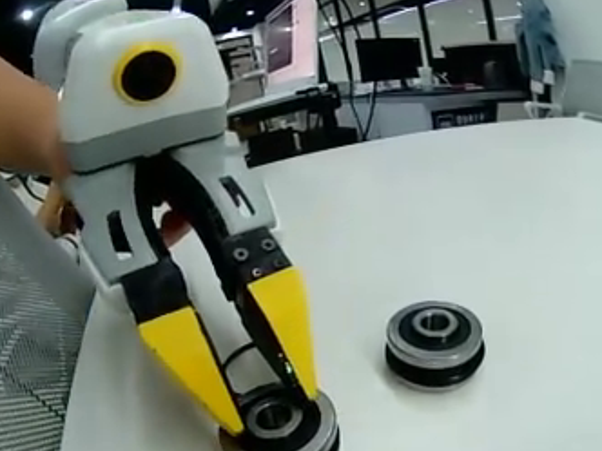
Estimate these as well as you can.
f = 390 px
Depth to the spot at pixel (73,55), please. 125 mm.
Guess how far the spot at pixel (296,185) is from the lens. 494 mm.
What depth does the camera see the spot at pixel (231,412) at? 111 mm.
depth of the spot at pixel (463,435) 115 mm.
In terms of depth, which comes first from the camera: the spot at pixel (122,111) or the spot at pixel (437,93)? The spot at pixel (122,111).
How far apart are the spot at pixel (463,435) and the spot at pixel (296,185) in real space, point to point? 405 mm.
Give me the range from the camera to the spot at pixel (176,53). 141 mm.
how far the spot at pixel (73,55) from the spot at pixel (176,53) 43 mm.
